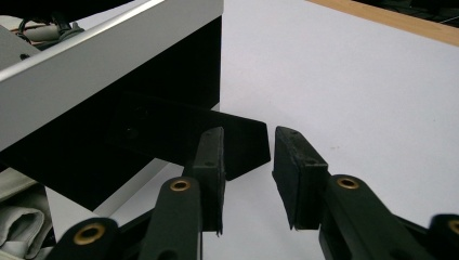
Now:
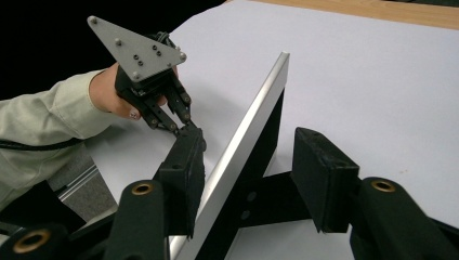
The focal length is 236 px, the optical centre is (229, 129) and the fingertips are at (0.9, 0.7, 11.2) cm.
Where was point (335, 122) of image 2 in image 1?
[284, 95]
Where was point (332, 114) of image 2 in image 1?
[283, 88]
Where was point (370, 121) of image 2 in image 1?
[317, 99]
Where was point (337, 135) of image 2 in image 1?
[282, 107]
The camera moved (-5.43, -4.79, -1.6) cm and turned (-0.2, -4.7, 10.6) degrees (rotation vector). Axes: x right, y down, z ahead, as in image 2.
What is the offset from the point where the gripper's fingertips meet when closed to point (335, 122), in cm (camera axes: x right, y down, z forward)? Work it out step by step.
Same point in image 1: (284, 95)
Lens distortion: small
With the camera's turn undone = (284, 95) rotated by (0.2, 4.7, -10.6) degrees = (297, 82)
Parallax in y = 82 - 122 = -40 px
Pixels from centre = 82 - 129 = -47 px
Depth = (focal length * move down - pixels from centre * move ahead) / parallax = (236 * (-4.79) - (-47) * (-1.6)) / (-40) = (-1130.44 - 75.2) / (-40) = -1205.64 / (-40) = 30.1 cm
Right of the camera = (x - centre x) * depth / focal length = (335 - 229) * 30.1 / 236 = 13.5 cm
Down from the camera = (y - centre y) * depth / focal length = (122 - 129) * 30.1 / 236 = -0.9 cm
Offset = (right, down, depth) - fingertips = (13.5, -0.9, 30.1) - (0.9, 0.7, 11.2) = (12.6, -1.6, 18.9) cm
Between the fingers? no
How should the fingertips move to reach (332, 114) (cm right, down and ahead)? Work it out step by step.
Same point in image 1: (283, 88)
Lens distortion: small
With the camera's turn undone = (283, 88) rotated by (0.2, 4.7, -10.6) degrees = (295, 75)
Parallax in y = 75 - 114 = -39 px
Pixels from centre = 75 - 129 = -54 px
Depth = (focal length * move down - pixels from centre * move ahead) / parallax = (236 * (-4.79) - (-54) * (-1.6)) / (-39) = (-1130.44 - 86.4) / (-39) = -1216.84 / (-39) = 31.2 cm
Right of the camera: about 13.8 cm
Down from the camera: about -2.1 cm
Offset = (right, down, depth) - fingertips = (13.8, -2.1, 31.2) - (0.9, 0.7, 11.2) = (12.9, -2.8, 20.0) cm
Between the fingers? no
